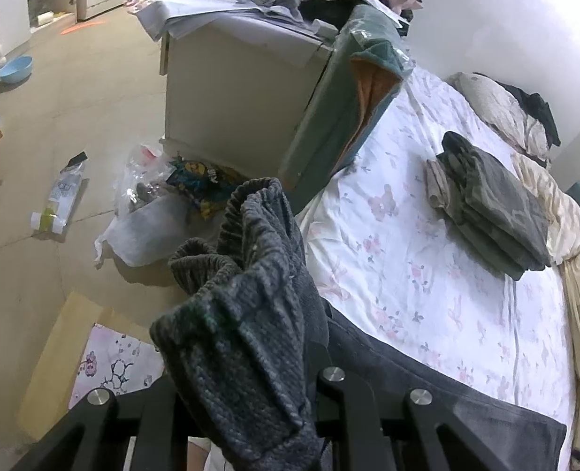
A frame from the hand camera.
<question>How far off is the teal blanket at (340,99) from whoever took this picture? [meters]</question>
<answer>Approximately 0.328 m.</answer>
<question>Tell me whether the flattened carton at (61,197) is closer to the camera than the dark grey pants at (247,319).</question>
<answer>nope</answer>
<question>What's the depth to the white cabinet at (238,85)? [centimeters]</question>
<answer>Around 54.6 cm.</answer>
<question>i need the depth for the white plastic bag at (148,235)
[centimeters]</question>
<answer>The camera is 64.9 cm from the white plastic bag at (148,235).</answer>
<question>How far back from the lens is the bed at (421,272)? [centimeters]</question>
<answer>Roughly 40.0 cm from the viewpoint.</answer>
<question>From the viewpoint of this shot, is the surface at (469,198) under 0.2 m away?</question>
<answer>nope</answer>
